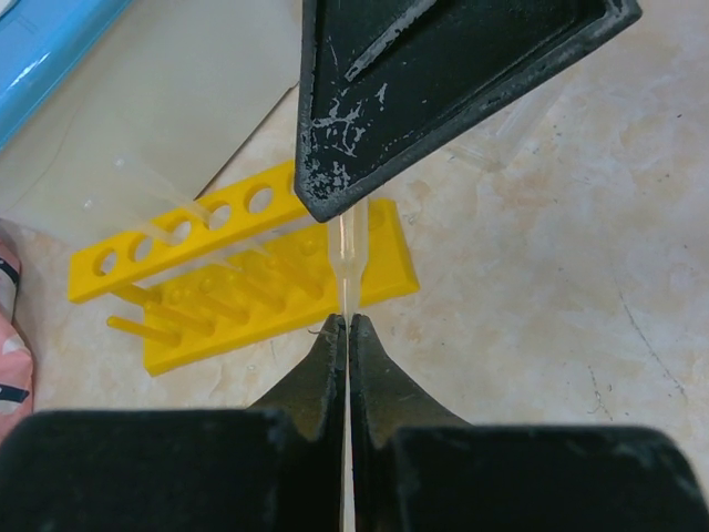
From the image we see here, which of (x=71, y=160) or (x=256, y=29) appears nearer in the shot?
(x=71, y=160)

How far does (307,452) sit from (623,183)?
338mm

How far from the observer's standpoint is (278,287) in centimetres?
37.2

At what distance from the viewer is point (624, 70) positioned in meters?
0.348

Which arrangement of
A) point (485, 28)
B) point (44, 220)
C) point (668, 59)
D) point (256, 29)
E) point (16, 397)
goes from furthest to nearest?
point (16, 397), point (256, 29), point (44, 220), point (668, 59), point (485, 28)

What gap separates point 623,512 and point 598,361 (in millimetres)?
288

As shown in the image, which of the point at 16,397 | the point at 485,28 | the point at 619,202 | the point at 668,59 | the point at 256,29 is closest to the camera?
the point at 485,28

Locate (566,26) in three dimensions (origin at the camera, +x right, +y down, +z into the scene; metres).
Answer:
(0.038, -0.043, 0.085)

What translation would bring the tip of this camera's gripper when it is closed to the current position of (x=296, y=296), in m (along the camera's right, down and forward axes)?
(-0.043, 0.004, 0.216)

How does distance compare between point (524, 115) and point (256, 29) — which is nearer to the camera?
point (524, 115)

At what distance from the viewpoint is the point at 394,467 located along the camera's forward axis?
44mm

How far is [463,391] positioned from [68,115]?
12.72 inches

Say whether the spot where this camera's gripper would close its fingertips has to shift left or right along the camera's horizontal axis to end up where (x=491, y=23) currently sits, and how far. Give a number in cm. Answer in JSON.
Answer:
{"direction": "right", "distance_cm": 2.8}

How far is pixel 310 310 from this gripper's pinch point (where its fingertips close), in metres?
0.210

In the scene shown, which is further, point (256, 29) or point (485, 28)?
point (256, 29)

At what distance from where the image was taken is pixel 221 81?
1.308 ft

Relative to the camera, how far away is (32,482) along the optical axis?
0.100 feet

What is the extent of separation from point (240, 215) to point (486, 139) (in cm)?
19.5

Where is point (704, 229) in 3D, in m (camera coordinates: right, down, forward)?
(0.213, -0.022, 0.290)

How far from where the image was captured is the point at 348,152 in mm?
112

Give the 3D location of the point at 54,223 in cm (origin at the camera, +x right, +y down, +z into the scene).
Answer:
(-23.4, -3.3, 36.8)

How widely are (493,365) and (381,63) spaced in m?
0.244

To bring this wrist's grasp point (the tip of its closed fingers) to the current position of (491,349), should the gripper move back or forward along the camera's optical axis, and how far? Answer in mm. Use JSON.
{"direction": "forward", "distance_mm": 160}

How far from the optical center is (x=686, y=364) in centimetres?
26.8

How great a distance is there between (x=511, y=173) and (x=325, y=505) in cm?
33.0

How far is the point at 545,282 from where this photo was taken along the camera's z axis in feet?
1.026

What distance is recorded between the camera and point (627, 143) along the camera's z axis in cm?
32.7
